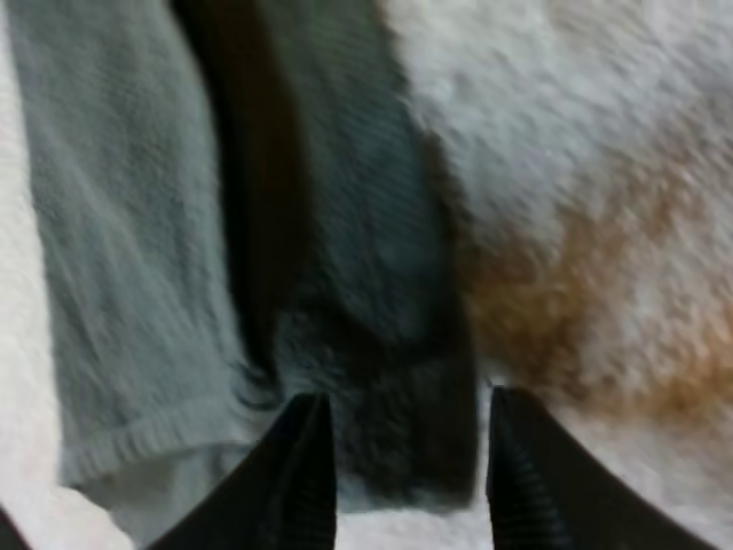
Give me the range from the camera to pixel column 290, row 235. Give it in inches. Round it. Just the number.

5

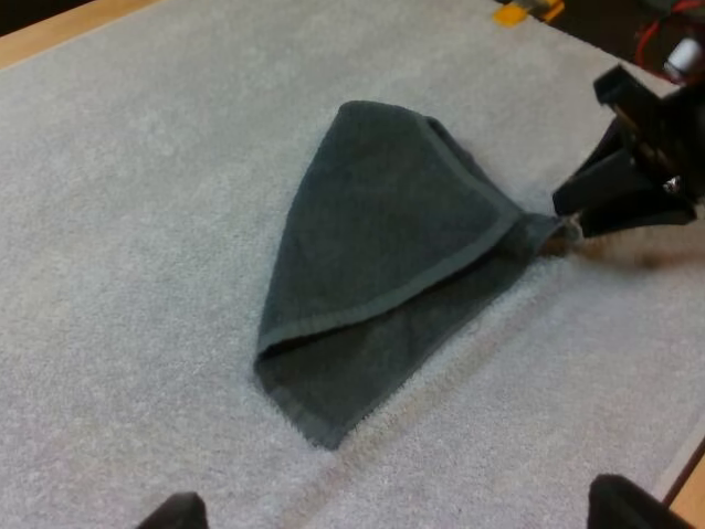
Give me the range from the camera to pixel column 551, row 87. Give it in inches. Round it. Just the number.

24

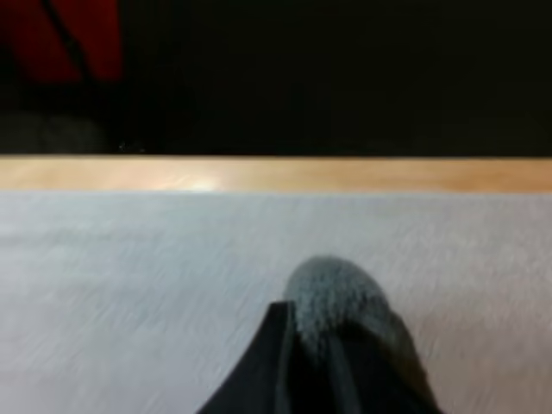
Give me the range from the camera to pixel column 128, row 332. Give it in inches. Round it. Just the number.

19

